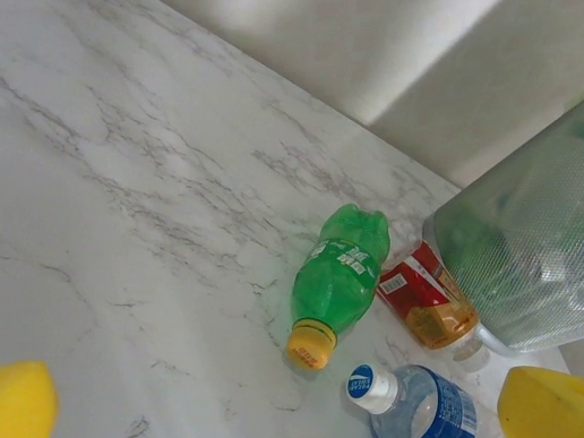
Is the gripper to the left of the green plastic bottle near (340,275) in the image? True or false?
True
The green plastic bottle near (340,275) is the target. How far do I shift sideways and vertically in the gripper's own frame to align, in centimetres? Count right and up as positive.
[4.4, -10.1]
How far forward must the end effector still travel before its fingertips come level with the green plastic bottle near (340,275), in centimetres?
20.2
